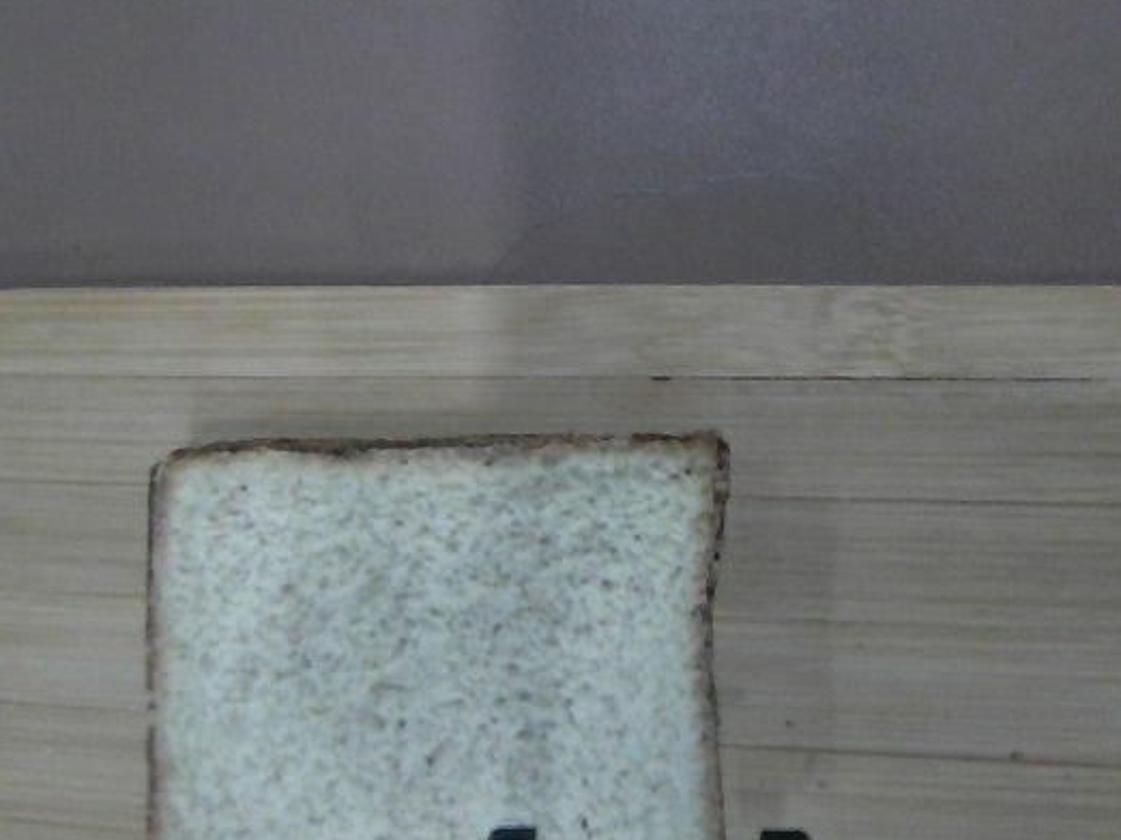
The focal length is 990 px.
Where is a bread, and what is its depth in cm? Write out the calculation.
Position in the image: (421, 645)
Edge pixels: (149, 647), (709, 647)
Size in the image = 709 - 149 = 560 px
True size ≈ 10.4 cm
Distance from the camera = focal length · true size / size in the image = 990 · 10.4 / 560 = 18.4 cm
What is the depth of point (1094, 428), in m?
0.18
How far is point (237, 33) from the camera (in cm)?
24.0
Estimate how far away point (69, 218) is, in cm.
23.9
